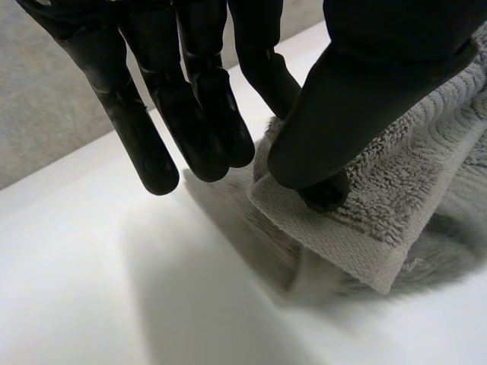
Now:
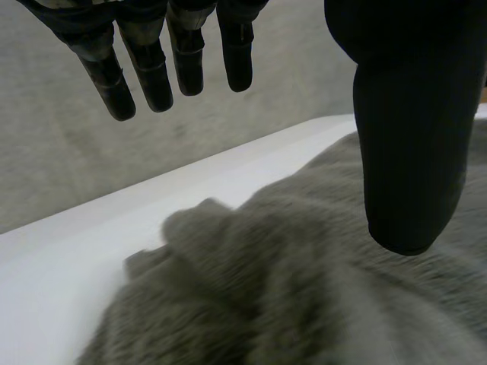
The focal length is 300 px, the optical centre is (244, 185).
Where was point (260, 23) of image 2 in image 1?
out of view
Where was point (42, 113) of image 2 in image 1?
out of view
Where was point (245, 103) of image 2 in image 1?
out of view
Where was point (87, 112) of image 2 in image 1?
out of view
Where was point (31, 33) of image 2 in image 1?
out of view
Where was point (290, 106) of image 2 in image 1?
out of view
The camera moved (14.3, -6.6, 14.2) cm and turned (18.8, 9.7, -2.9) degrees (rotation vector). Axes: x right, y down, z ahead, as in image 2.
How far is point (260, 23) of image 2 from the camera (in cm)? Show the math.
Match in image 1: out of view, so can't triangulate
Depth by eye ~ 71.3 cm
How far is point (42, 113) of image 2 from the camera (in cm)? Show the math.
Match in image 1: out of view, so can't triangulate
Depth by eye ~ 46.7 cm
